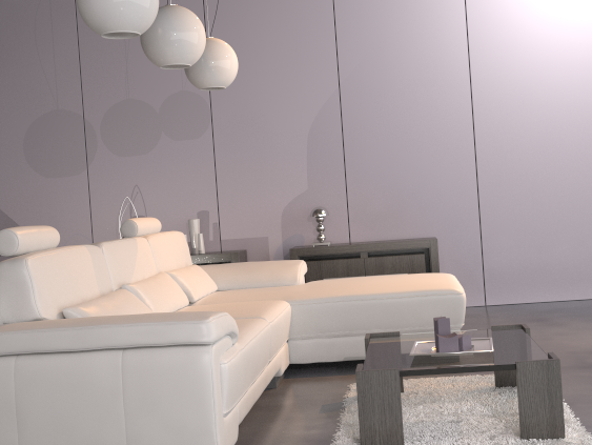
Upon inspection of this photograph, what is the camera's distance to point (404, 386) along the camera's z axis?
4211 millimetres

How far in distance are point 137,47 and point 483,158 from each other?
2796 mm

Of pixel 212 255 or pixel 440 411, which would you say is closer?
pixel 440 411

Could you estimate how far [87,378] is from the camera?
300cm

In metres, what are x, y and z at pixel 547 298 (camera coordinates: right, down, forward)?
(1.91, 0.58, 6.97)

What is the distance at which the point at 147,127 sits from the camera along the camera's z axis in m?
7.29

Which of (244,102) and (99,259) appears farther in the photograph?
(244,102)

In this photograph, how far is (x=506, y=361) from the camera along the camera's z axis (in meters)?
3.22

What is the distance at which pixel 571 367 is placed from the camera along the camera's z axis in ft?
14.4

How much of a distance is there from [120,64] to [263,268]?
2.63m

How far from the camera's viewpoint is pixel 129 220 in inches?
195

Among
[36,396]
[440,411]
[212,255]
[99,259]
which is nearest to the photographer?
[36,396]

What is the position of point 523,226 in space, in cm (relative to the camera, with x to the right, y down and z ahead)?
(172, 3, 698)

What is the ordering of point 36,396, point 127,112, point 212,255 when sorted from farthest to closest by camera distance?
point 127,112 > point 212,255 > point 36,396

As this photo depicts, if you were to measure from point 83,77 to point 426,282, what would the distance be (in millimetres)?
3666

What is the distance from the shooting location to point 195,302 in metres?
4.88

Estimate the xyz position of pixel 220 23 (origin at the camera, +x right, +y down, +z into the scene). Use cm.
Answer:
(-58, -153, 720)

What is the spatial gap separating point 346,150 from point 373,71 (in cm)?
64

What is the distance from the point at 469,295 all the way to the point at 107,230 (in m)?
2.84

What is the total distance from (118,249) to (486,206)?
3.54 metres

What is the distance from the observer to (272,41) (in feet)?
23.5

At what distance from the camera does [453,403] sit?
12.4 ft

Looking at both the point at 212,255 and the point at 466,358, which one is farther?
the point at 212,255
